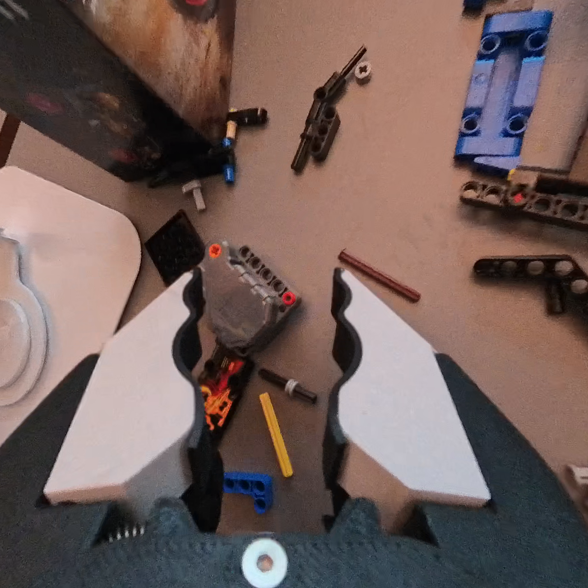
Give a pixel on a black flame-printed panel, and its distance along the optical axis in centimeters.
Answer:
[224,394], 17.7 centimeters

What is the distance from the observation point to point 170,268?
0.667 feet

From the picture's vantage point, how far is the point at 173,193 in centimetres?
21.0

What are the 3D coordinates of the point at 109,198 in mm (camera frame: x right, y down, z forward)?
(-119, -60, 226)

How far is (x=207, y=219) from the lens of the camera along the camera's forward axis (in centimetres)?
20.0

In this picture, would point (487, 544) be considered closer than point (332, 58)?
Yes

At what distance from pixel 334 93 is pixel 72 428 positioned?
6.97 inches

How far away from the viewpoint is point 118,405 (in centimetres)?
7.3

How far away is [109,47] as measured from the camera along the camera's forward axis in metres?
0.125

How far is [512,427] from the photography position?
0.245 feet

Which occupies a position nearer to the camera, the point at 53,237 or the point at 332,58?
the point at 332,58

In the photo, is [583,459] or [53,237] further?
[53,237]

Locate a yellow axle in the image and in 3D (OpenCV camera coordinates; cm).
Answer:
[275,433], at (-1.0, 6.7, 17.0)

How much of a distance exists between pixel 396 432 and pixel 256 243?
0.443 ft

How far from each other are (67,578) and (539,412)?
0.157 m

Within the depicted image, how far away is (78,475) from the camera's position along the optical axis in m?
0.060

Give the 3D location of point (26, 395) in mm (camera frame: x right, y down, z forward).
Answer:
(-179, 68, 226)

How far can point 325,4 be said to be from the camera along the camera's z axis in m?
0.191

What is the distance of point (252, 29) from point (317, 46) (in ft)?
0.138
